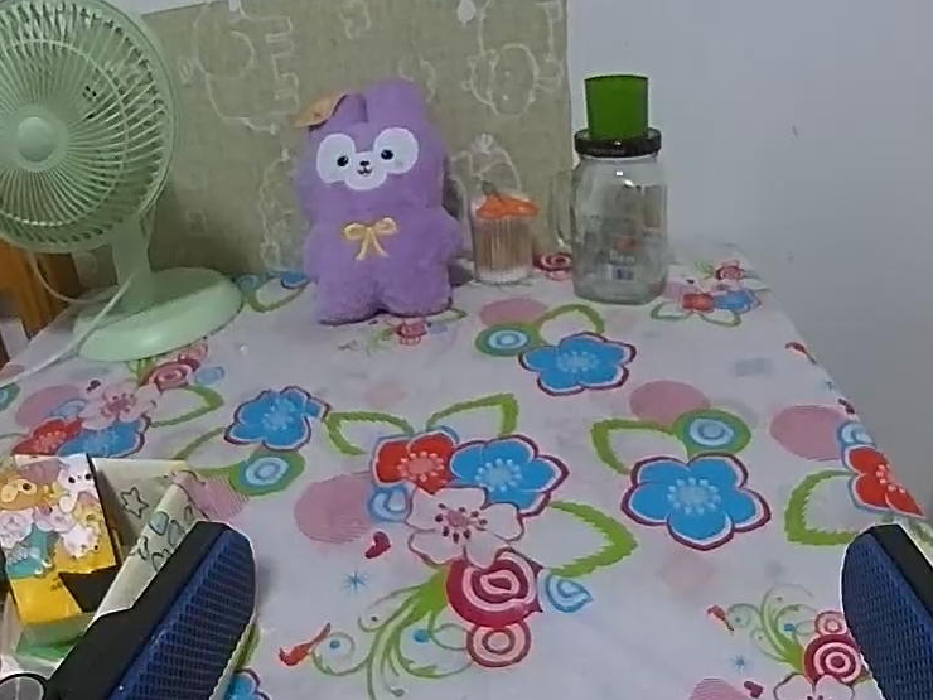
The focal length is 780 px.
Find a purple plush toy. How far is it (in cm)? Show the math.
Position in the image: (373, 168)
Opposite edges: (302, 208), (441, 194)
Apparent span = sqrt((441 - 302)^2 + (208 - 194)^2) = 140 px
Real span: about 12.6 cm
Distance = focal length * real span / apparent span = 780 * 12.6 / 140 = 70.2 cm
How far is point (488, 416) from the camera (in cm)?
51.7
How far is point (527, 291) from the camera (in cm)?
70.5
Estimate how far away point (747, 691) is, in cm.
30.2
